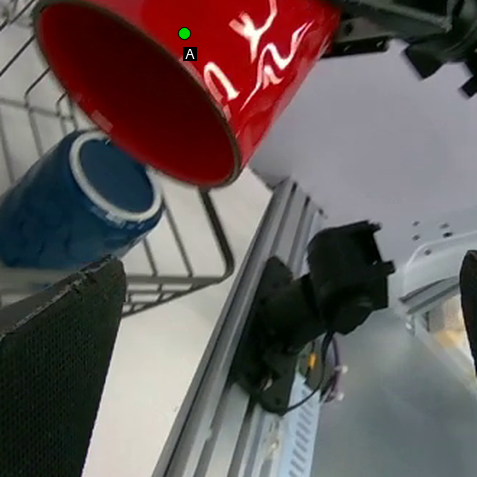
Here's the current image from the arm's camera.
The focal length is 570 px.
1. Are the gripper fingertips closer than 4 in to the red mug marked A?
Yes.
